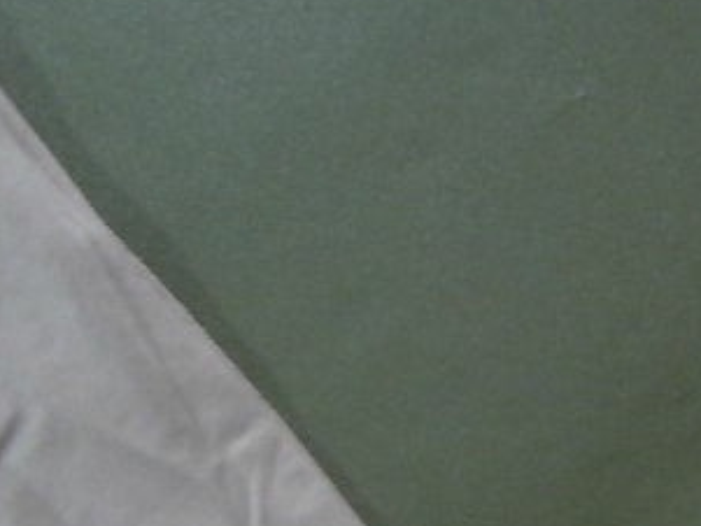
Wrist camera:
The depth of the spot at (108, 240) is 0.170 m.
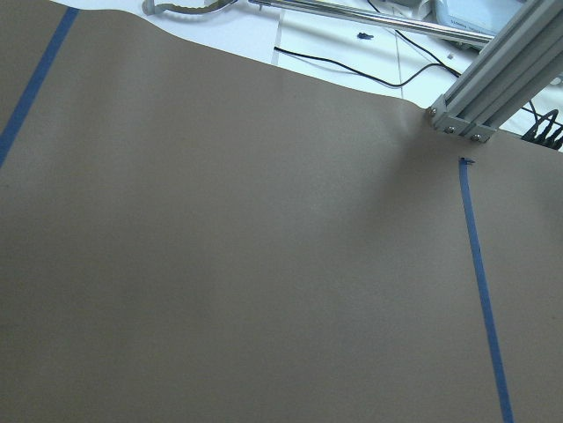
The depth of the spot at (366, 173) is 0.385 m.
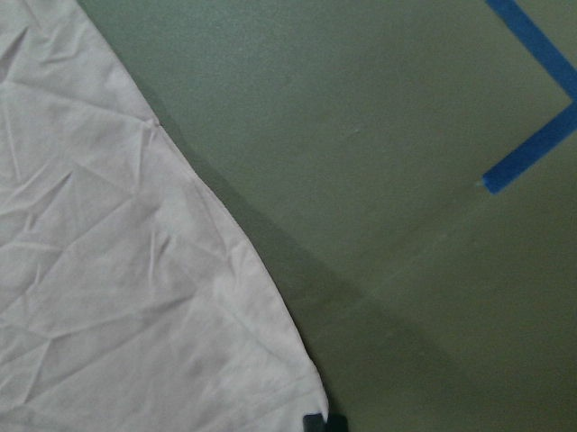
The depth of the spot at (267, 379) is 0.183 m.
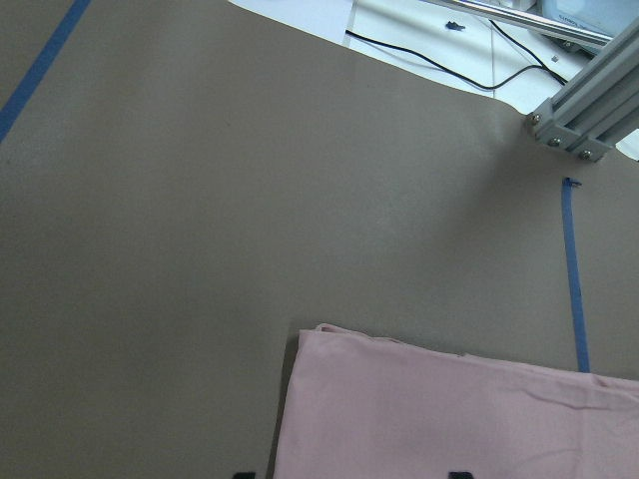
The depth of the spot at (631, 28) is 0.325 m.
